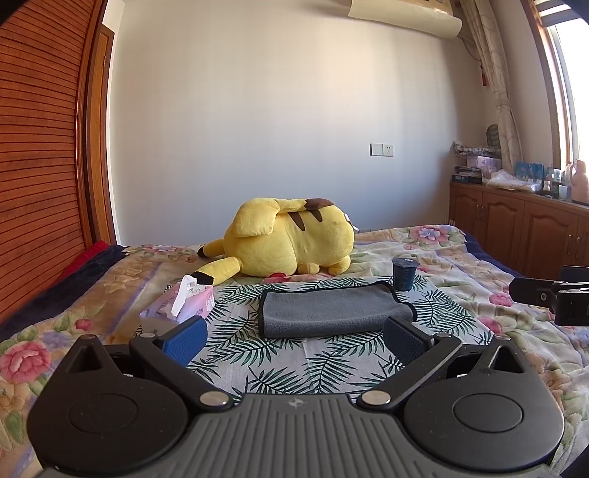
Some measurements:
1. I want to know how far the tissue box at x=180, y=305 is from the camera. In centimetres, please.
44 cm
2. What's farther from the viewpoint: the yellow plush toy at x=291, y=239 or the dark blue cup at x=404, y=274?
the yellow plush toy
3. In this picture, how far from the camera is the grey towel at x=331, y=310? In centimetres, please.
53 cm
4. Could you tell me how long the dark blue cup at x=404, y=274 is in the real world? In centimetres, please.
8 cm
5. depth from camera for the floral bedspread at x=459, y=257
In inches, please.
35 in
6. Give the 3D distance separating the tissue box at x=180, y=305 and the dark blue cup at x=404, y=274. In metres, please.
0.49 m
